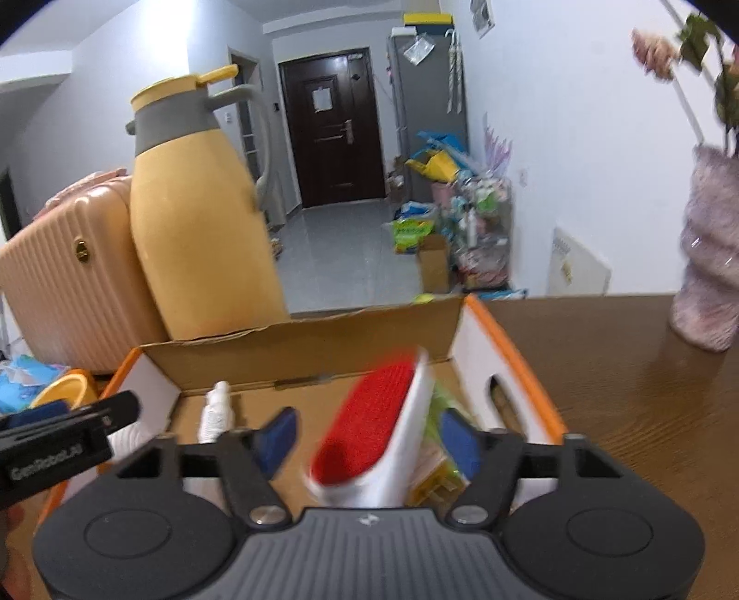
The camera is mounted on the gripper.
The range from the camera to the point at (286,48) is 123.8in.
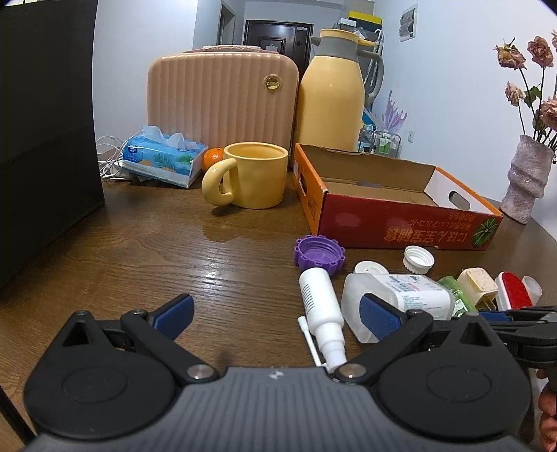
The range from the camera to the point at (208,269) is 10.3in.
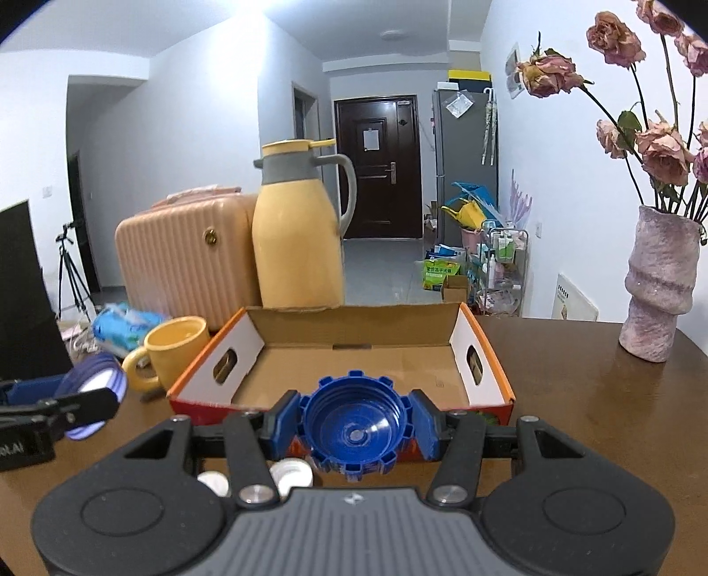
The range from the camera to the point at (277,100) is 102.5in.
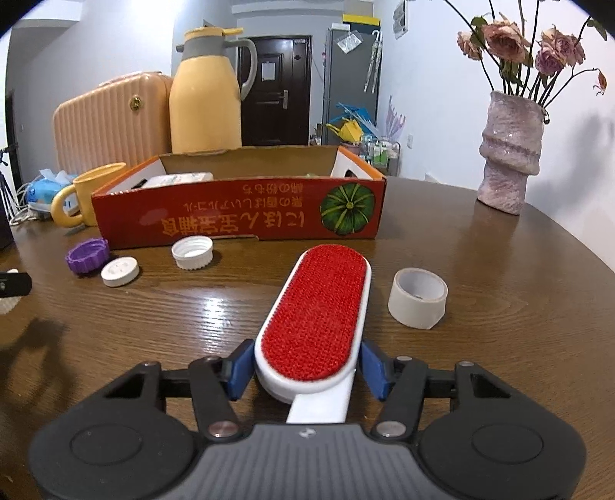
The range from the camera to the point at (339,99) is 99.7in.
